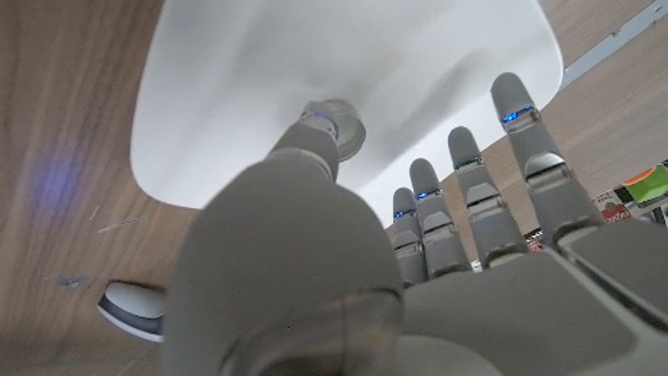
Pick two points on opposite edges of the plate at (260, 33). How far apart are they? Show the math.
Physical size ~ 21.9 cm
Edges: (143, 70), (563, 70)
Size in the image = 563 - 143 = 420 px
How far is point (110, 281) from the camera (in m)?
0.304
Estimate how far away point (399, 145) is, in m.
0.223
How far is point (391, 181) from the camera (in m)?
0.249
